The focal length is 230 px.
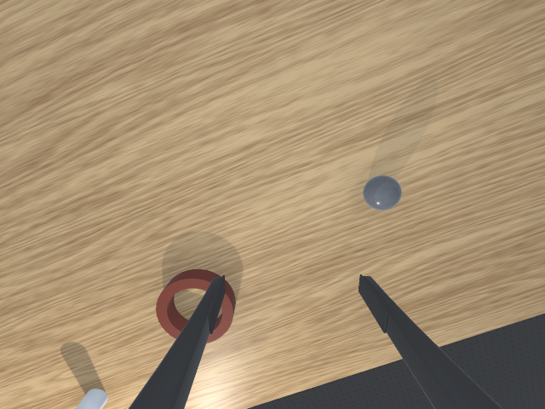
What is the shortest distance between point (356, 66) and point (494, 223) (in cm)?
28.3

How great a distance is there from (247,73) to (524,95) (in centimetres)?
33.2

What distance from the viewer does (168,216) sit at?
306 millimetres

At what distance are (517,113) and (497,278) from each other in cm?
22.7

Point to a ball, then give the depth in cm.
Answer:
(382, 192), 26.0 cm

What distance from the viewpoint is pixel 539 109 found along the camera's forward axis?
279mm

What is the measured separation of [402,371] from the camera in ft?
5.175

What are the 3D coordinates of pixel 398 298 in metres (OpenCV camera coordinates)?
(0.188, 0.140, 0.342)

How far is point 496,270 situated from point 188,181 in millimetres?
451

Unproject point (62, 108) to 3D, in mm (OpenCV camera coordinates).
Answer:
(-249, -113, 271)

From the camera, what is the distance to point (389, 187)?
259 millimetres

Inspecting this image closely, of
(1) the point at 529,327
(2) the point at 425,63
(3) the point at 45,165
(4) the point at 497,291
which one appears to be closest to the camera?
(2) the point at 425,63

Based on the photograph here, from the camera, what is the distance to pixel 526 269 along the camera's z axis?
0.332m

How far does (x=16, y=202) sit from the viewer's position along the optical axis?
29.8 centimetres

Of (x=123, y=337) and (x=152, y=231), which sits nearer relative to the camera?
(x=152, y=231)

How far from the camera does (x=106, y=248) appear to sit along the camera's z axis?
1.035ft

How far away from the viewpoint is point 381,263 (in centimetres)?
32.7

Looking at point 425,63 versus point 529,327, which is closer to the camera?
point 425,63
